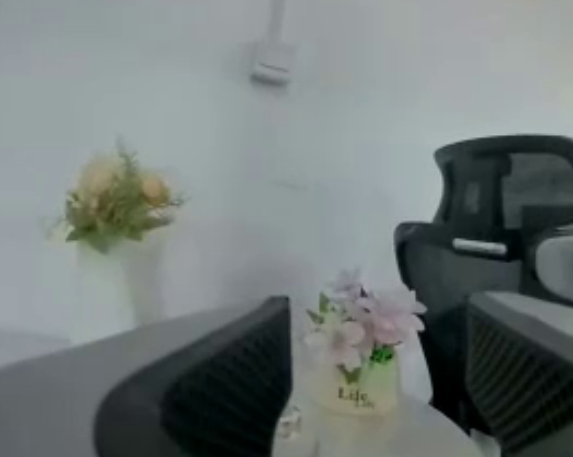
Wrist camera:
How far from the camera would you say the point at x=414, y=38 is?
Around 0.784 m.
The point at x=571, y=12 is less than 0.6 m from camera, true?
No
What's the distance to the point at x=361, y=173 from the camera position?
Its depth is about 0.783 m.
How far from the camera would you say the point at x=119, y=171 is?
The point at x=119, y=171 sits about 0.392 m away.
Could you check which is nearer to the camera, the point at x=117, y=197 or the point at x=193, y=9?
The point at x=117, y=197 is closest.
